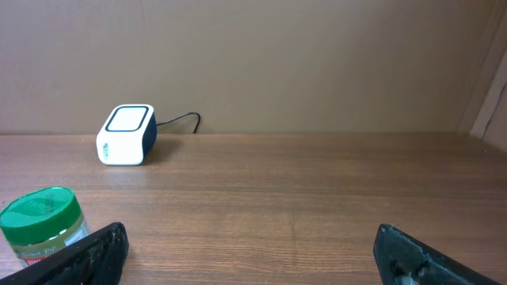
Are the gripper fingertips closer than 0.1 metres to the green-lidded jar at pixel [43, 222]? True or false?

False

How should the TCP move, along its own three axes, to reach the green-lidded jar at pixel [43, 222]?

Left by 0.205 metres, down by 0.104 metres and forward by 0.121 metres

